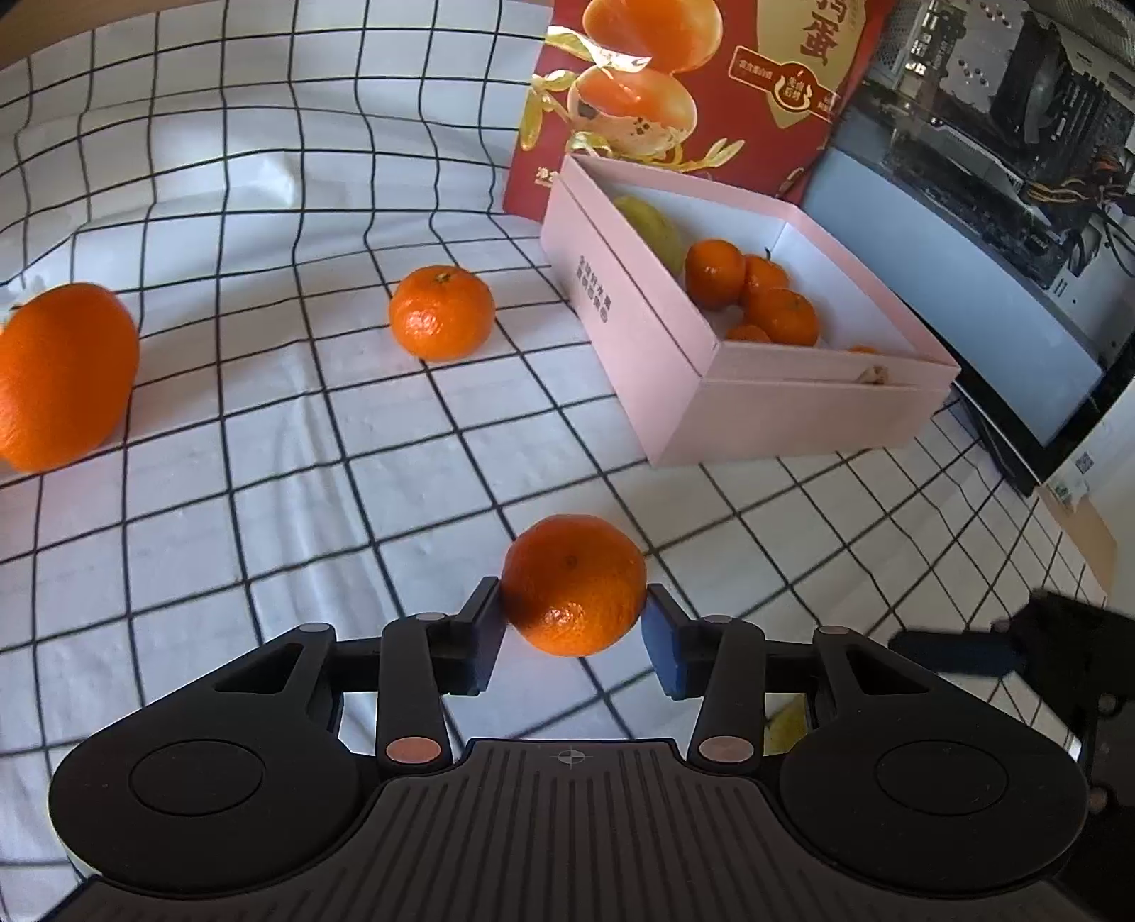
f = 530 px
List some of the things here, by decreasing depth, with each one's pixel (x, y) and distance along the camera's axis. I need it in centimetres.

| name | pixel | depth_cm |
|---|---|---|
| red gift bag | [746, 93] | 28.3 |
| green fruit | [657, 231] | 26.8 |
| pink box | [877, 375] | 22.1 |

